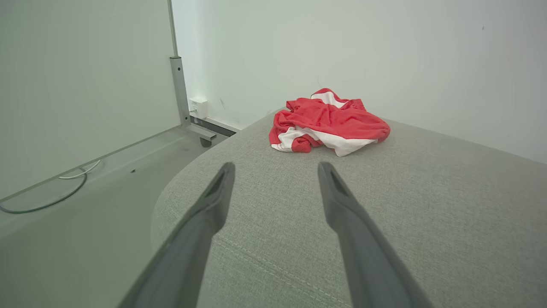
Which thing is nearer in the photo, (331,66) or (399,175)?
(399,175)

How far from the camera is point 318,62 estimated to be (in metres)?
0.71

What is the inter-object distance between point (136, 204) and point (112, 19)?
1.987 ft

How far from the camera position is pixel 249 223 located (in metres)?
0.24

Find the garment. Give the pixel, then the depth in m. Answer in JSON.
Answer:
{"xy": [328, 122], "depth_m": 0.390}

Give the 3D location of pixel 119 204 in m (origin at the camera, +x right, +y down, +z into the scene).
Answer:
(-0.537, 0.144, 0.695)

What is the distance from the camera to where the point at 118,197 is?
721mm

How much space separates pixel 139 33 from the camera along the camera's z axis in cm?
69.9

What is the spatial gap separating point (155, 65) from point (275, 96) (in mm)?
482

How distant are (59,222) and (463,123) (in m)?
1.27

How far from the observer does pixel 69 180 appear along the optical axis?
2.519 ft

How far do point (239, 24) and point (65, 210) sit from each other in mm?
905

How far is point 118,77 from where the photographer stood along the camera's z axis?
2.284 ft

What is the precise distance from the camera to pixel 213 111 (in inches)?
41.07

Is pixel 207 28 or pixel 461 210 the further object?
pixel 207 28

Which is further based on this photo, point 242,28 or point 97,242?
point 242,28

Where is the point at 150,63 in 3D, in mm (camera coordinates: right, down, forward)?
(-474, -377, 765)

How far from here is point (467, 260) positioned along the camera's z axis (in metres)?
0.20

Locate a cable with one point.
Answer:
(48, 206)
